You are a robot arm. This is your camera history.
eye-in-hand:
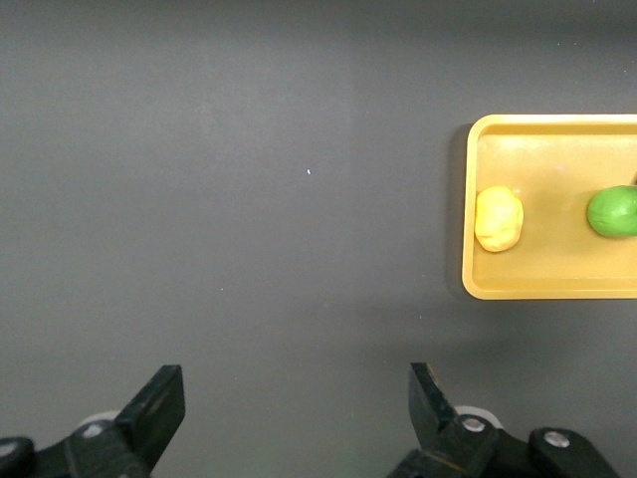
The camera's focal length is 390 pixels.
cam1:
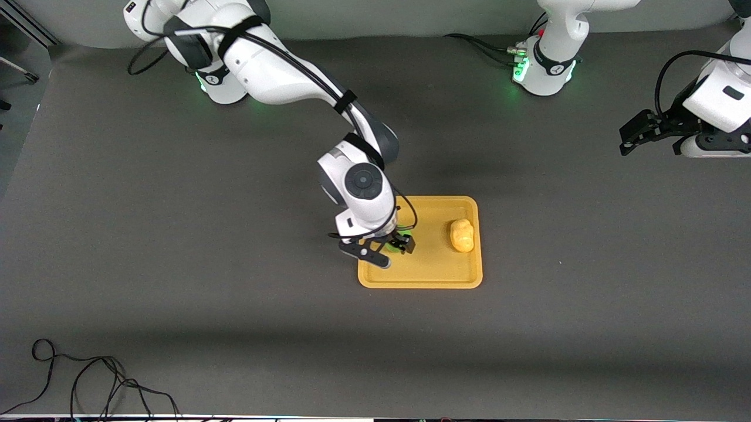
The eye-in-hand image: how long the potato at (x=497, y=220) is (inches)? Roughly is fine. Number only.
4

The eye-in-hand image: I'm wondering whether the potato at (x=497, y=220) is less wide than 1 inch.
No

